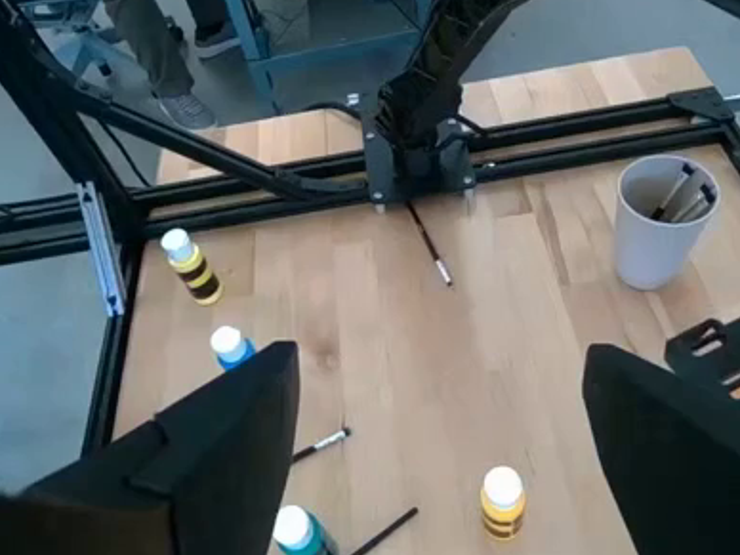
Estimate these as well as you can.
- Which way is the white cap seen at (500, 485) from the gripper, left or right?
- right
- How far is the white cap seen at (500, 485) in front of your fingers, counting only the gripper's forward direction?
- 26.2 cm
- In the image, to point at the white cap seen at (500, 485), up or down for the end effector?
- down
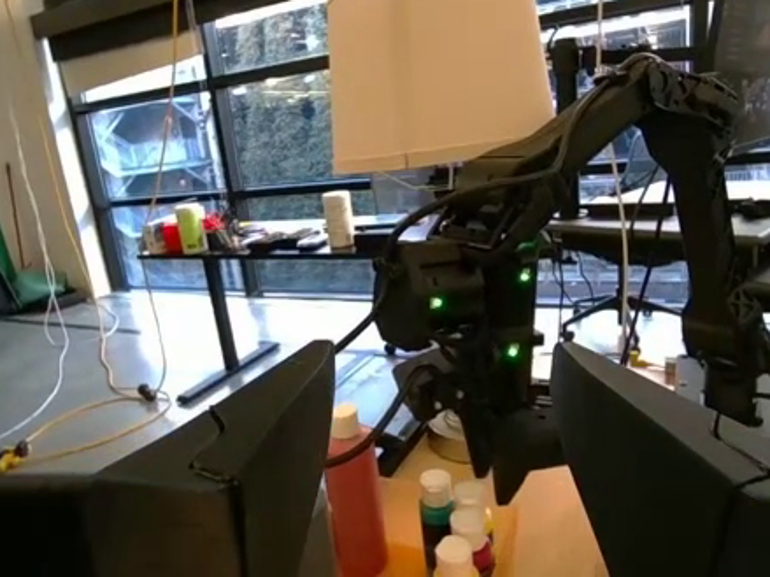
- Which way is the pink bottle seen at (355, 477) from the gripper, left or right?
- left
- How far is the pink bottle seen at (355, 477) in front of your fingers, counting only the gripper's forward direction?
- 31.1 cm
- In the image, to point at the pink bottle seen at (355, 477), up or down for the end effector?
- down
